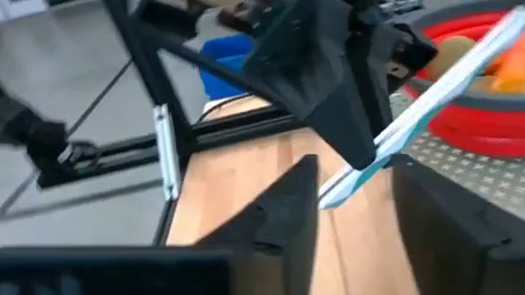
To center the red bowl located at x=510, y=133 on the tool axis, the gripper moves 12.7 cm to the right and 5.7 cm down.
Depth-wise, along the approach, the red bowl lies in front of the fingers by 14.6 cm.
